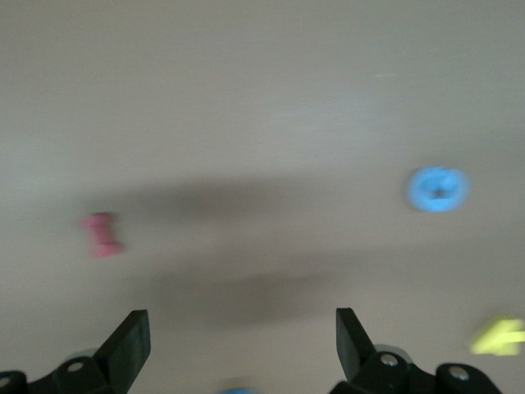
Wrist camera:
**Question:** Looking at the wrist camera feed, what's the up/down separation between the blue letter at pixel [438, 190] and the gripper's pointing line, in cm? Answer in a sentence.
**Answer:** Relative to where the jaws point in the wrist view, the blue letter at pixel [438, 190] is 5.8 centimeters up.

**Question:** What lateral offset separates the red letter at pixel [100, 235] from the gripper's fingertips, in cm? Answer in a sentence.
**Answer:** Seen from the wrist camera, the red letter at pixel [100, 235] is offset from the fingertips by 10.9 centimeters to the left.

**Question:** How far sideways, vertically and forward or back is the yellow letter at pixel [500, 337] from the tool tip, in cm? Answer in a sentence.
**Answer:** The fingertips will meet the yellow letter at pixel [500, 337] after a gripper-frame move of 18.6 centimeters to the right, 5.1 centimeters down and 6.1 centimeters forward.

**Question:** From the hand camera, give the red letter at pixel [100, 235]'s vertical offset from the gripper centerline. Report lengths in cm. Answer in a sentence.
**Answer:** In the end effector frame, the vertical misalignment between the approach axis and the red letter at pixel [100, 235] is 2.5 centimeters up.

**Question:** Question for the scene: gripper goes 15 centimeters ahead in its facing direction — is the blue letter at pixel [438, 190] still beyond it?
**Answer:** No.

